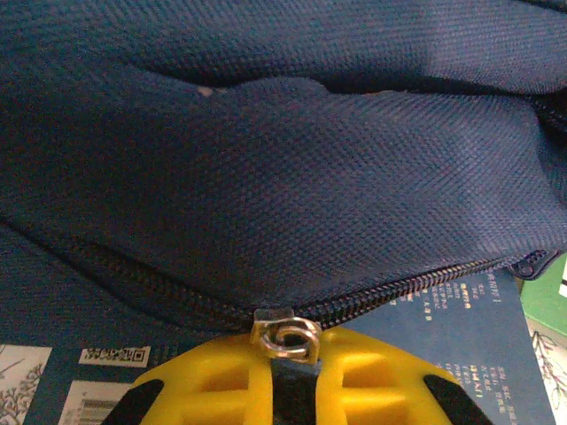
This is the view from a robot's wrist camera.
Prompt: Compute the depth of the point at <167, 355> in camera coordinates. Roughly is fine.
Response: ~5 in.

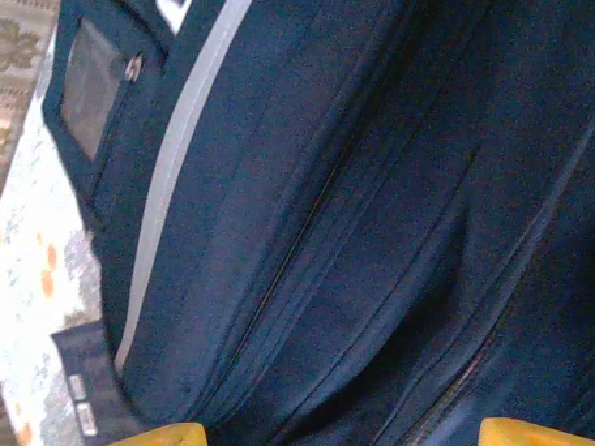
Prompt: Compute the depth of the point at <368, 151> in camera coordinates. Roughly is fine.
Response: ~6 in.

